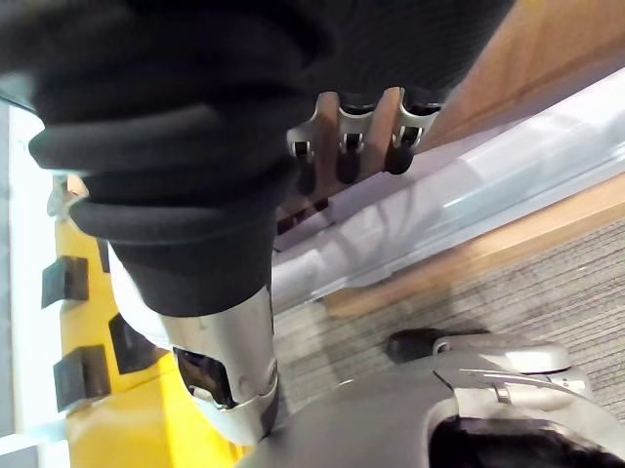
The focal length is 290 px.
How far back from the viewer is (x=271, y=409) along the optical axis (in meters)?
0.130

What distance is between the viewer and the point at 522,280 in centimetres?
51.2

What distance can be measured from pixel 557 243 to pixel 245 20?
23.44 inches

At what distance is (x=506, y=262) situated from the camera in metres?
0.522

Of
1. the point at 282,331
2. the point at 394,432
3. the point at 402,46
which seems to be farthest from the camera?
the point at 282,331

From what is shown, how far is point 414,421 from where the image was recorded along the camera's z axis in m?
0.111

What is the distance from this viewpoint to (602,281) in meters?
0.471

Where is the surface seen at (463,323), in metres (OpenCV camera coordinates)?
(0.282, 0.140, 0.535)

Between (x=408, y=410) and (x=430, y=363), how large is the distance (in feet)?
0.191

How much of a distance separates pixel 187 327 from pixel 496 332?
0.576 meters

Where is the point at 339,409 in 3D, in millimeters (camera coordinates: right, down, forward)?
(15, 74, 134)

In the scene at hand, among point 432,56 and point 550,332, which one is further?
point 550,332

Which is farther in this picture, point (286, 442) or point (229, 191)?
point (286, 442)

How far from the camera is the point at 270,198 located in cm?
6.9

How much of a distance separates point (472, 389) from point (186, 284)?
0.401 feet

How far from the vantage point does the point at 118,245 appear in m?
0.071

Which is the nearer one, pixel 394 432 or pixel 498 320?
pixel 394 432

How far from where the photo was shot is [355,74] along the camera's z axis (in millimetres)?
67

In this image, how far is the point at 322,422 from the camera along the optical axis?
0.127 meters

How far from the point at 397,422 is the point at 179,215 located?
0.109m

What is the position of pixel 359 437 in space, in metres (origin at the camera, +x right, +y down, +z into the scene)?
(0.020, 0.073, 0.113)

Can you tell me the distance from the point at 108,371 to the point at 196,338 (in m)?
0.644

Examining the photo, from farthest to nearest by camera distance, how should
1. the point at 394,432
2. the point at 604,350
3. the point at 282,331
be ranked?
the point at 282,331, the point at 604,350, the point at 394,432
